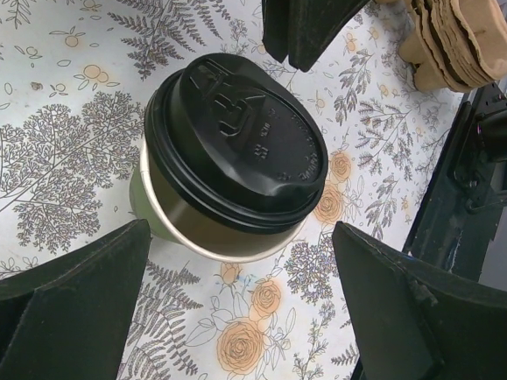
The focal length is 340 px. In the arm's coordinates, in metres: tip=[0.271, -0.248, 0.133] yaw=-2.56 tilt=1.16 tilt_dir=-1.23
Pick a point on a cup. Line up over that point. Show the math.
Cup: at (228, 178)
Going straight down, the gripper lands at: (241, 229)
Gap right in the picture: about -0.016 m
Gap up in the picture: about 0.015 m
Picture right, in the arm's axes = (cos(yaw), sin(yaw)) = (cos(-2.56), sin(-2.56)) = (-0.836, -0.549)
Picture up, in the arm's axes = (-sin(yaw), cos(yaw)) = (0.549, -0.836)
Move = gap right * picture right + gap up * picture up = -0.016 * (-0.836, -0.549) + 0.015 * (0.549, -0.836) = (0.022, -0.004) m
Goal = tip + move = (0.271, -0.248) + (0.022, -0.004) = (0.293, -0.252) m
Length of the move = sqrt(0.022^2 + (-0.004)^2) = 0.022 m
Already lined up (within 0.02 m)? 0.022 >= 0.02, so no
